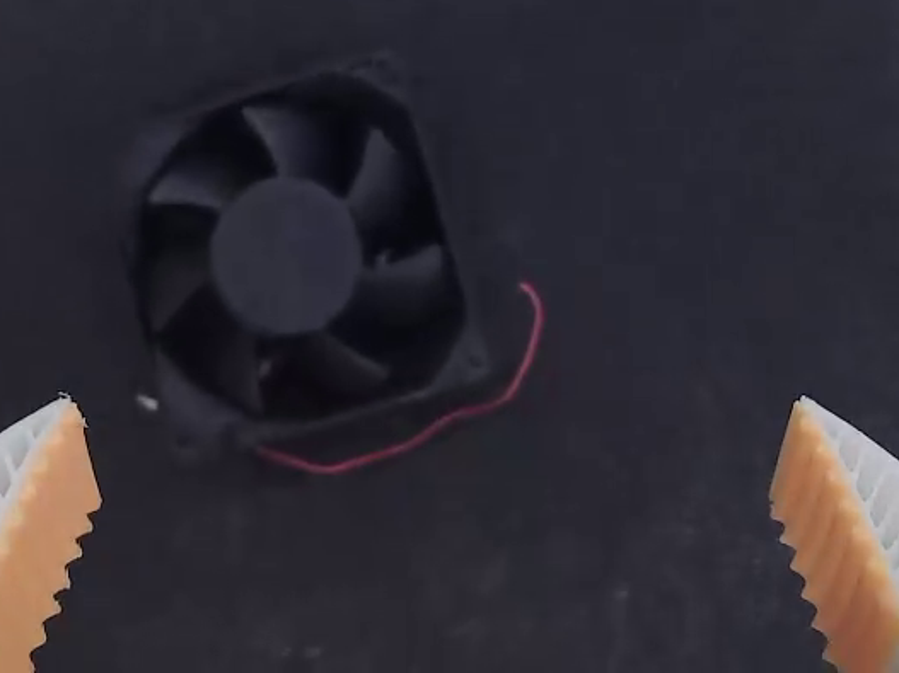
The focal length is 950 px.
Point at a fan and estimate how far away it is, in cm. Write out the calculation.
Pixel: (301, 283)
Edge pixels: (244, 97), (333, 421)
Apparent size = sqrt((333 - 244)^2 + (421 - 97)^2) = 336 px
Actual size: about 9.7 cm
Distance from the camera = focal length * actual size / apparent size = 950 * 9.7 / 336 = 27.4 cm
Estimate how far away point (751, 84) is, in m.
0.282
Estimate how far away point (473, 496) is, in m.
0.286
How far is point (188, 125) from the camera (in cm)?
27.4
